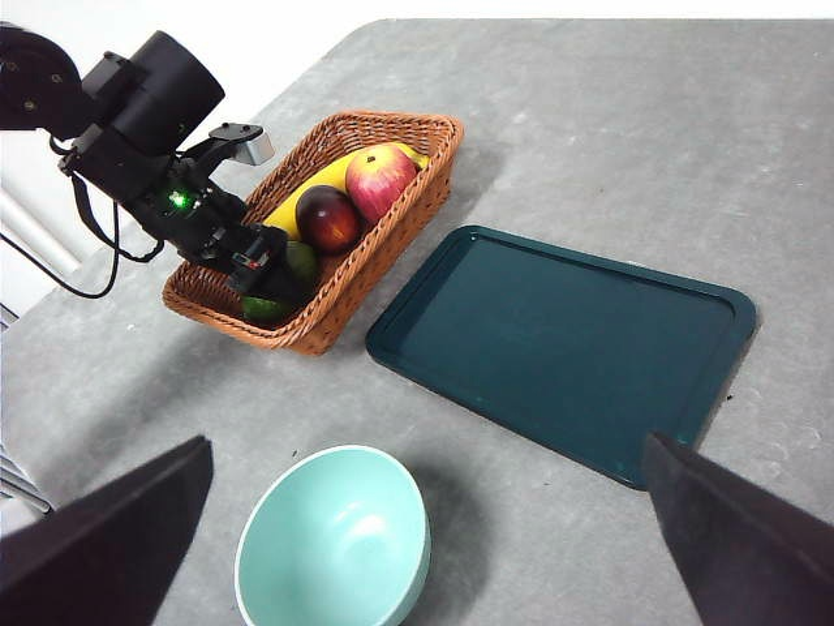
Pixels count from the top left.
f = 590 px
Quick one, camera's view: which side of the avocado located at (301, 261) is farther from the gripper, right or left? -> Left
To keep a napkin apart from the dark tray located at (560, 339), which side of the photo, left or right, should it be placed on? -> Left
